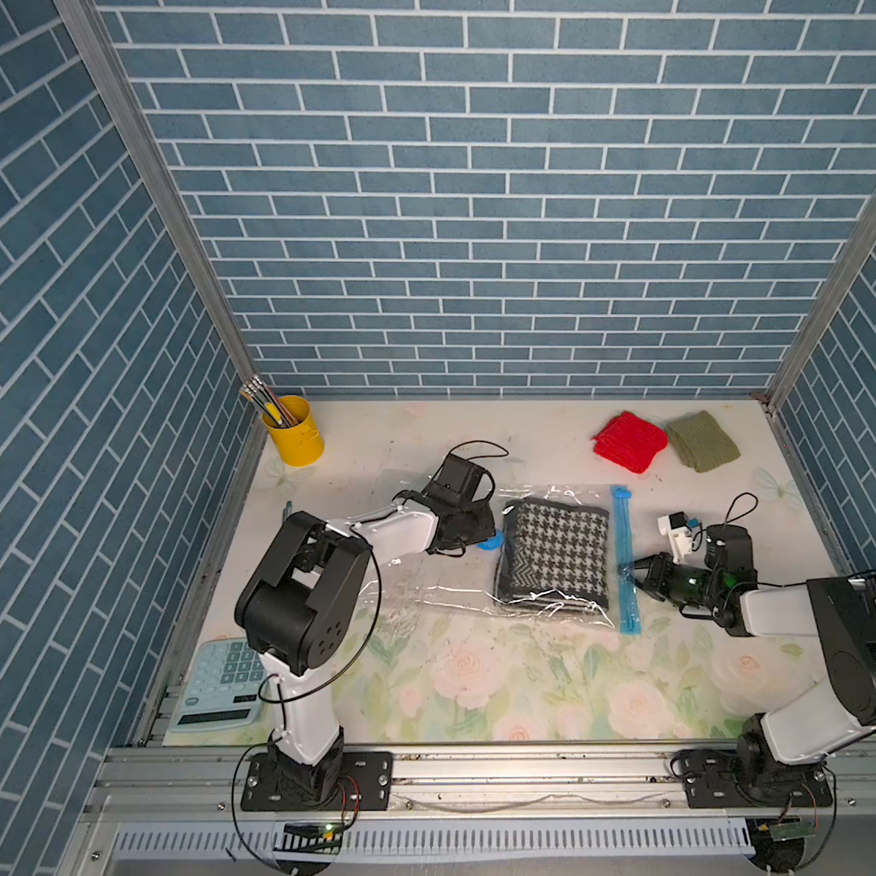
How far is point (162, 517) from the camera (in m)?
0.897
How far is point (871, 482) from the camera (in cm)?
95.3
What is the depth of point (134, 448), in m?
0.824
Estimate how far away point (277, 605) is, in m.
0.508
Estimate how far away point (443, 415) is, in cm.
121.4
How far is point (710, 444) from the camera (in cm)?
109.6
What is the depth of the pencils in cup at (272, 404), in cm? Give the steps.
Edge pixels: (249, 382), (294, 427)
Real span ≈ 11.6 cm
Span in the image = √((294 − 249)² + (427 − 382)²) = 64 px
Focal length ≈ 540 px
Depth = focal length × real span / span in the image = 540 × 11.6 / 64 = 97.9 cm
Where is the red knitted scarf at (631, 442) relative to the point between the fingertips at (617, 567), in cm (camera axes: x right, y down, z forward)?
6.5, -21.9, 17.0
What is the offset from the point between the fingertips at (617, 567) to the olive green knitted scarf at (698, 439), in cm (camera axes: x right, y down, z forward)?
20.4, -22.5, 17.0
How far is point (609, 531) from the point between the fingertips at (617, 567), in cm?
7.3
